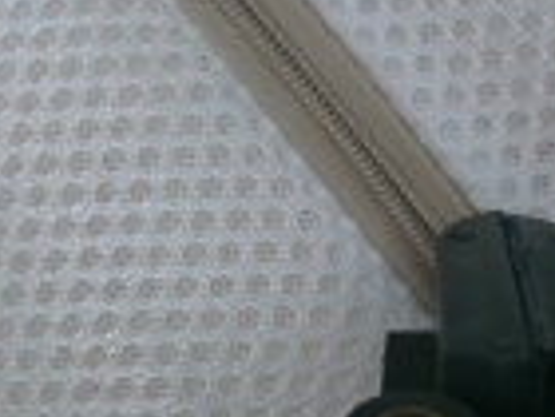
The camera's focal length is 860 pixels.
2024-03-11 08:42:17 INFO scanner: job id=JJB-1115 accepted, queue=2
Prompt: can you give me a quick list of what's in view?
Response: white mesh, beige zipper-like strip, dark gripper part

Prompt: how far is it the point at (259, 204) to the teeth seen at (287, 61)
[m] Answer in JSON.
Response: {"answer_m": 0.021}

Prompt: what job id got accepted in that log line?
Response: JJB-1115

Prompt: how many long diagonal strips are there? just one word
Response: one

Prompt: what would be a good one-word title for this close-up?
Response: zipper

